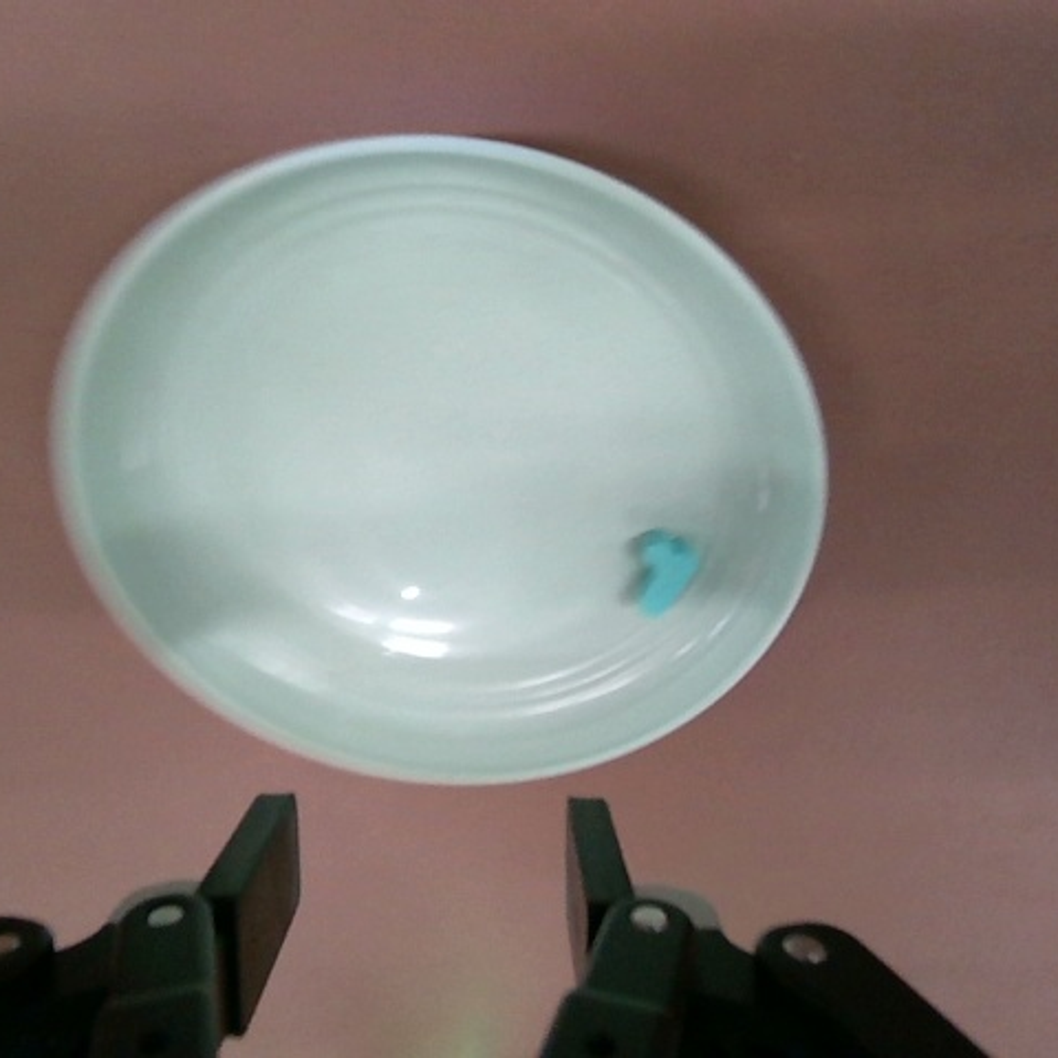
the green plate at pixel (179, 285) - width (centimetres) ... 21
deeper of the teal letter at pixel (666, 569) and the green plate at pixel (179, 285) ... teal letter
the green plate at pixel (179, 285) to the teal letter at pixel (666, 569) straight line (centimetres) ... 15
